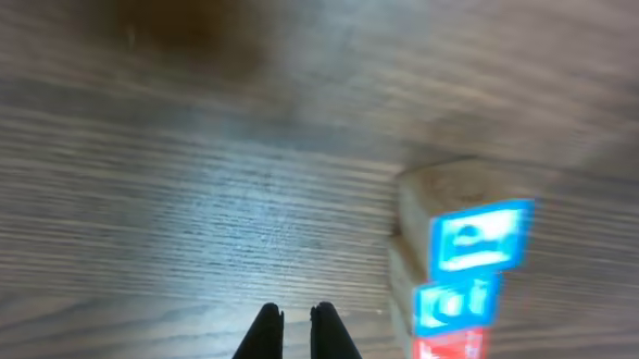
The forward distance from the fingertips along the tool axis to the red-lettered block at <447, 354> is 0.032 m.
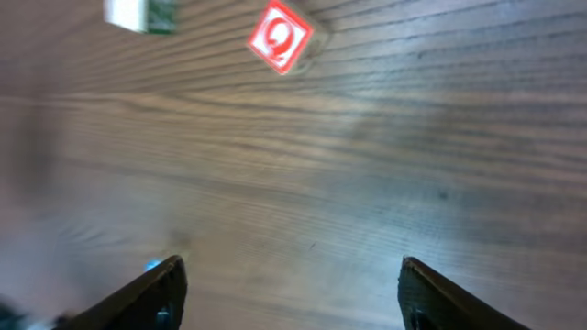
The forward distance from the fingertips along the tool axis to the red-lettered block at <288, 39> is 0.099 m.
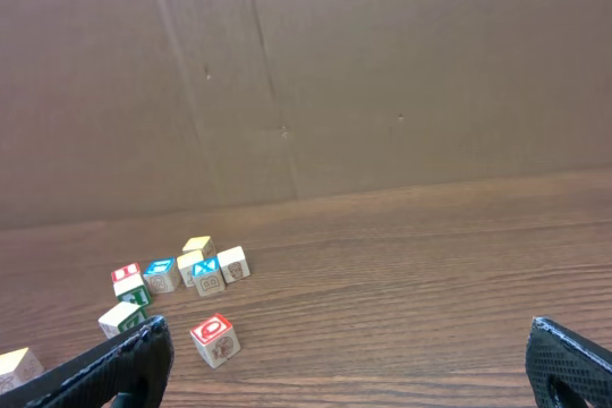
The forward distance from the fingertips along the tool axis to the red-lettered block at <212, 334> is 0.180 m.
